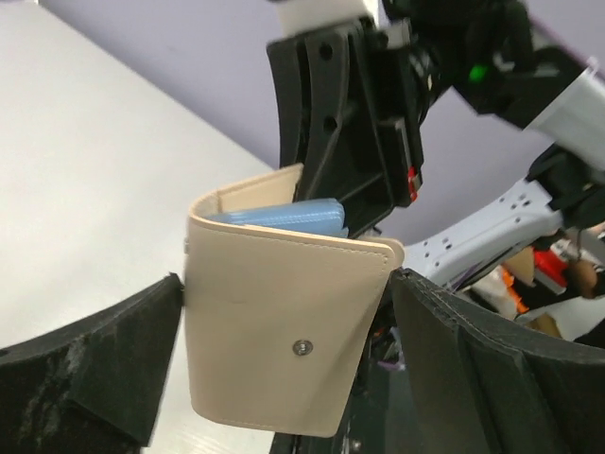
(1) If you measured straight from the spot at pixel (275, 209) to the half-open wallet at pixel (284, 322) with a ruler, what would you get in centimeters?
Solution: It comes to 4.4 centimetres.
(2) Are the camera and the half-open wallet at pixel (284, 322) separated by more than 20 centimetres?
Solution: no
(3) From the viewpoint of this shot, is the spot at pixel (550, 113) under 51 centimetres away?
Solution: yes
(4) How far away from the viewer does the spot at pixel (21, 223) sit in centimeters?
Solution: The spot at pixel (21, 223) sits about 40.3 centimetres away.
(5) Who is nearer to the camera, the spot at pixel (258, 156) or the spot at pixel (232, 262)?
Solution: The nearer one is the spot at pixel (232, 262).
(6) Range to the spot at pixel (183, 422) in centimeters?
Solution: The camera is 37.0 centimetres from the spot at pixel (183, 422).
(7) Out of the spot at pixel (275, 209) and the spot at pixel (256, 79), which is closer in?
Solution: The spot at pixel (275, 209), I think.
